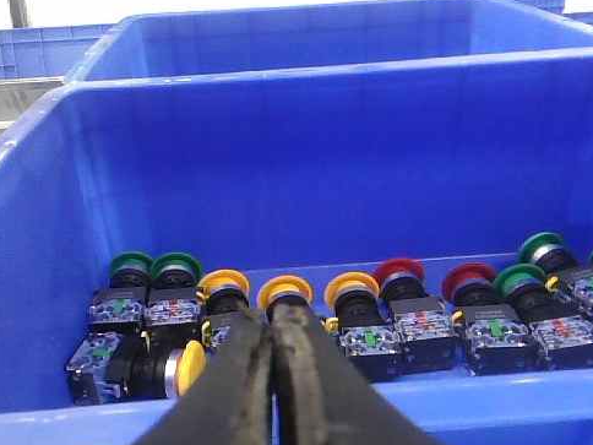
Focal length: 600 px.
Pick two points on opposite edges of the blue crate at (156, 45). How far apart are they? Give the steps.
True span ≈ 42.4 cm
Opposite edges: (89, 50), (566, 20)
Apparent span = √((566 - 89)² + (50 - 20)²) = 478 px
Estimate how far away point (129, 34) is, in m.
0.638
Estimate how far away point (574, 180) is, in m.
0.461
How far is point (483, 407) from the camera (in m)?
0.163
